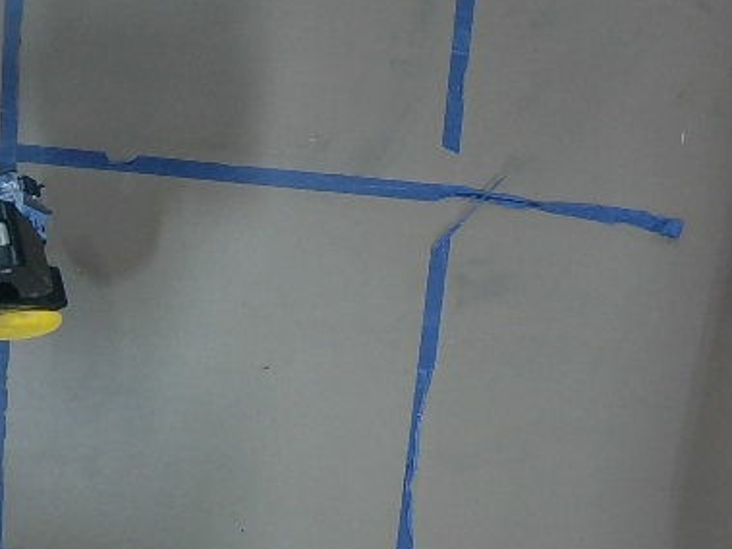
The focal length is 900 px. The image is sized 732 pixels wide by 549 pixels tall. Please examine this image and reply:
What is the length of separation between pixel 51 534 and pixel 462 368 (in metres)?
0.261

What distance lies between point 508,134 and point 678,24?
0.108m

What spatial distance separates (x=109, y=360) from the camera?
0.511m

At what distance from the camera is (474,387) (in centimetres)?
51.4

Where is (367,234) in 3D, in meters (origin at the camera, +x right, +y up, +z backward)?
(0.001, 0.022, -0.503)

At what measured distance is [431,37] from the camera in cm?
49.2

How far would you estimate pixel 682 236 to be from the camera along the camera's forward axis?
0.505m

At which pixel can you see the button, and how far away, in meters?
[22,323], 0.420 meters

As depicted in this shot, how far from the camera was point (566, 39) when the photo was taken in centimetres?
49.2

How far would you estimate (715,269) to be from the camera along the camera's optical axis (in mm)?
507

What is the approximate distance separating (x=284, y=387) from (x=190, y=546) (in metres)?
0.112

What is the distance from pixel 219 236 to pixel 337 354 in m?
0.094

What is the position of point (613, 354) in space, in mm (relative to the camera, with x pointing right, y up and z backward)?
(142, -46, -512)

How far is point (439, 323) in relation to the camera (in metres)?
0.509

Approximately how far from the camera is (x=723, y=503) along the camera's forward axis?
52.3cm
